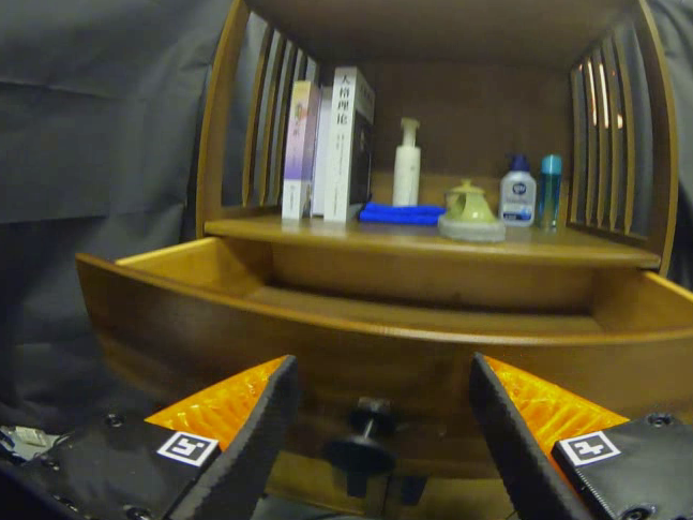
Q: Give the depth of the thin teal bottle relative to the camera.
A: Approximately 50.3 centimetres
Q: checking depth order, the blue cloth or the spot at pixel (511, 398) nearer the camera?
A: The spot at pixel (511, 398)
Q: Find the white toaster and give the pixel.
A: Not in this picture
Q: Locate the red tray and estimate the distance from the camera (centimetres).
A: Not found
